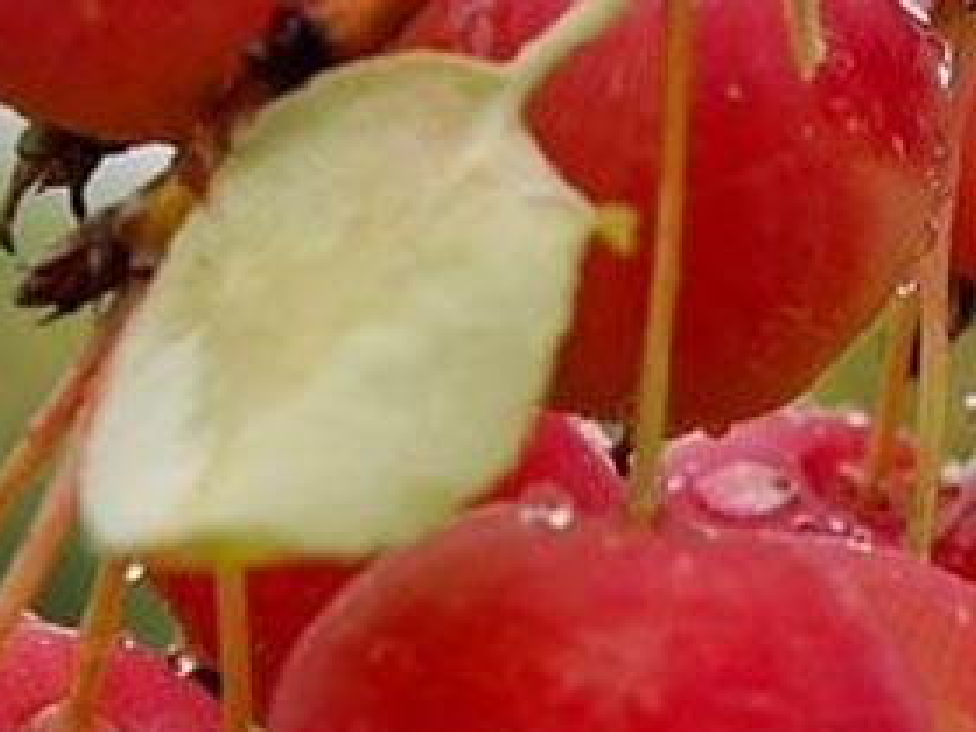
Give me the width of the pale green leaf at (344, 320), please.

15 mm

How long is the pale green leaf at (344, 320), as best you can tell?

27 mm

